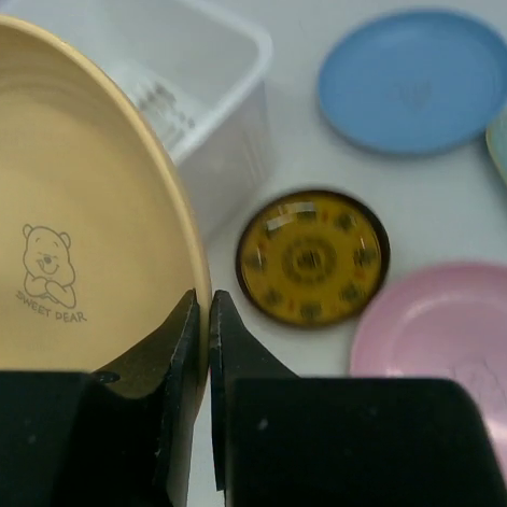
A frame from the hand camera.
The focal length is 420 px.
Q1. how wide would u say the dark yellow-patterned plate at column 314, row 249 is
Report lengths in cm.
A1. 14.3 centimeters

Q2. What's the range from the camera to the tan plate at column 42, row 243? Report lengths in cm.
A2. 18.9 centimeters

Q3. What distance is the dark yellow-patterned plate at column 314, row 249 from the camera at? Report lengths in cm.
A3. 41.0 centimeters

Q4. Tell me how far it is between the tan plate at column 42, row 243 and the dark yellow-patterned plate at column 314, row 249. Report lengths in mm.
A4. 278 millimeters

